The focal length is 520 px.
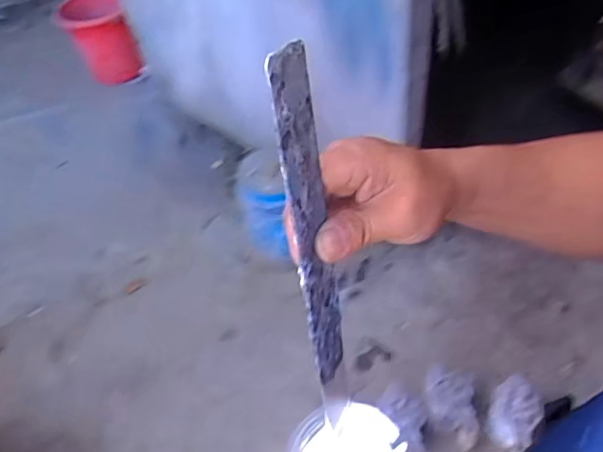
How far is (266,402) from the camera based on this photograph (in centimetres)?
150.3

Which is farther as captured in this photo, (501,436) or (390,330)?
(390,330)

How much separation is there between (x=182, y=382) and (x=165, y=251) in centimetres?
72.4

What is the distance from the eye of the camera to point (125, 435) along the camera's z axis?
4.886 feet

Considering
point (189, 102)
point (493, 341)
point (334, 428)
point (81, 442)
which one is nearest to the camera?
point (334, 428)

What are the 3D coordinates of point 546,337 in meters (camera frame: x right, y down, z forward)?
(0.769, 0.350, 1.630)

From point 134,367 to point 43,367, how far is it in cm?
28.4

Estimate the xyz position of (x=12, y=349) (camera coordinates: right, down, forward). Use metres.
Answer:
(-0.936, 0.400, 1.708)

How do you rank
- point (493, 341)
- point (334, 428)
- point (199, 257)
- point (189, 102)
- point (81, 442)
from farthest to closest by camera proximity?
point (189, 102)
point (199, 257)
point (493, 341)
point (81, 442)
point (334, 428)

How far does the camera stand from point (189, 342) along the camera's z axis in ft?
5.49

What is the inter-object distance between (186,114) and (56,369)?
1421 mm

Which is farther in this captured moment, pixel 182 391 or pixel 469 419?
pixel 182 391

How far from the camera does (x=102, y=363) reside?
64.61 inches

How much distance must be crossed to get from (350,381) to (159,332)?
0.64 meters

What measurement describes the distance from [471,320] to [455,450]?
0.46 m

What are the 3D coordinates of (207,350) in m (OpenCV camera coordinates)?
(-0.299, 0.393, 1.658)

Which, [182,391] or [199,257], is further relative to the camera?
[199,257]

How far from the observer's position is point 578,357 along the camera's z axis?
1.58 m

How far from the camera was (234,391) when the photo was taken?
5.048ft

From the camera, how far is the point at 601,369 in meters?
1.50

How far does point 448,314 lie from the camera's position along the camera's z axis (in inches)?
65.49

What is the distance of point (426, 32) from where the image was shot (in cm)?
132.6

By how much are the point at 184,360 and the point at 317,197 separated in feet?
4.86
